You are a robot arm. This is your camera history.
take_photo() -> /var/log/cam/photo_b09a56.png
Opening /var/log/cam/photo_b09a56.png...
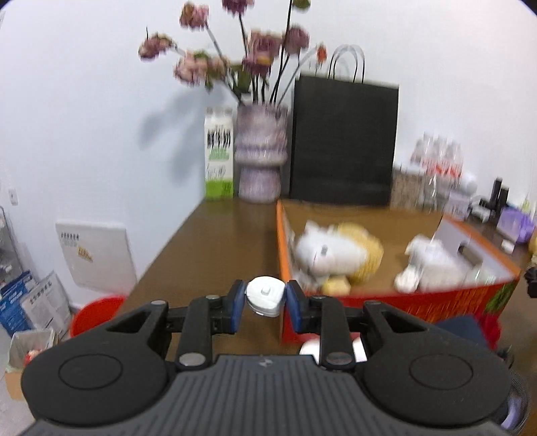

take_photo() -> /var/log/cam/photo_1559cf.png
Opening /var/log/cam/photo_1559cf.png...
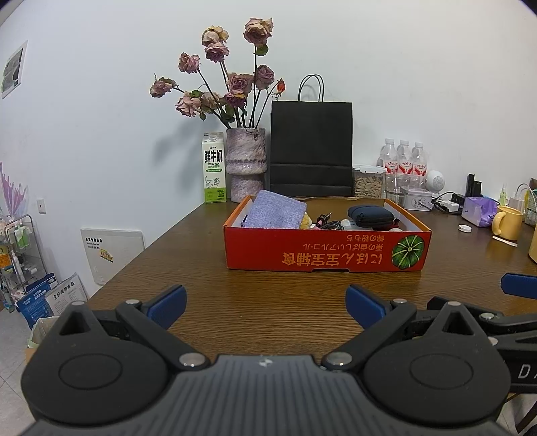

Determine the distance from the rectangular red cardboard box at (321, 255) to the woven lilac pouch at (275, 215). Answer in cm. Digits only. 12.4
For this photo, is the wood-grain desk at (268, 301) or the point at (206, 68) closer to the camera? wood-grain desk at (268, 301)
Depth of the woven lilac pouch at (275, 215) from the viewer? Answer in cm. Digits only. 44.8
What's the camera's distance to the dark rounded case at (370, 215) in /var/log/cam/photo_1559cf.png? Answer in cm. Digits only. 39.4
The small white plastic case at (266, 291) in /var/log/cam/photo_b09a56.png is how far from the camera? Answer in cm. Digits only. 14.3
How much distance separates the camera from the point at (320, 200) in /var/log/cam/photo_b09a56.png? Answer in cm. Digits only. 61.5
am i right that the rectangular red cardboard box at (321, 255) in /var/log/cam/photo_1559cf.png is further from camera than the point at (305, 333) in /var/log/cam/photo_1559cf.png yes
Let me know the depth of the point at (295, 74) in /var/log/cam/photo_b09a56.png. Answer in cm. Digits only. 59.7
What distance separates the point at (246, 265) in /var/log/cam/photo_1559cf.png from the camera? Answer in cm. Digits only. 37.9
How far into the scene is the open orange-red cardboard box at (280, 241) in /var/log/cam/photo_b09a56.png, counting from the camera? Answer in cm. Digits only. 27.6
